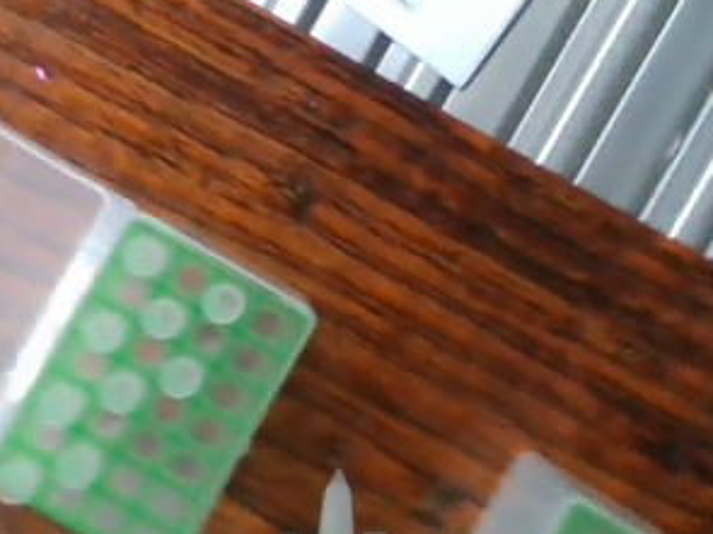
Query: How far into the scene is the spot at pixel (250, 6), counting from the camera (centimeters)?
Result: 57.5 centimeters
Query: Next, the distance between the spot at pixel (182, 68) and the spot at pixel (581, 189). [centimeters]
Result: 22.0 centimeters
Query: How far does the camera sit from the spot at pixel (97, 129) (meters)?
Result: 0.574 meters
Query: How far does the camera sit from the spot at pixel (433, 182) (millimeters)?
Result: 576 millimeters
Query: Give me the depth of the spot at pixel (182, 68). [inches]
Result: 22.6 inches
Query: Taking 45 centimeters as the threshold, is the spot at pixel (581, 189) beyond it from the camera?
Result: yes
